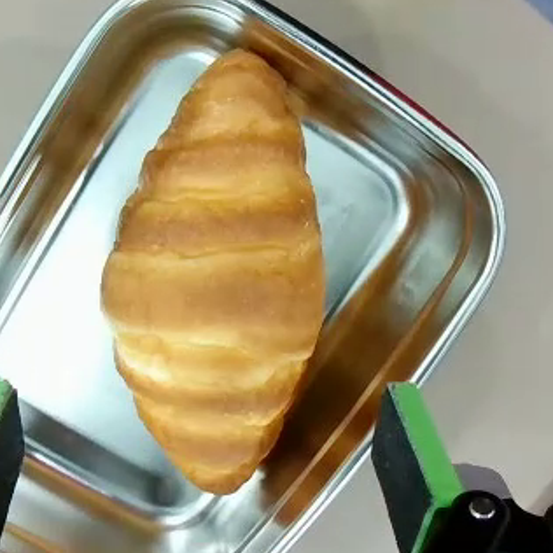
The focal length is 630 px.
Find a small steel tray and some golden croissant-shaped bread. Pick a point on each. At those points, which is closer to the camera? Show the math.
Small steel tray: at (107, 531), depth: about 21.6 cm
Golden croissant-shaped bread: at (212, 277), depth: about 17.2 cm
Compare the depths: 17.2 < 21.6
Closer to the camera: golden croissant-shaped bread
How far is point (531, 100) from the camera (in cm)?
20.9
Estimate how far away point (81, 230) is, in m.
0.210
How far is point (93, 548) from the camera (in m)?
0.204
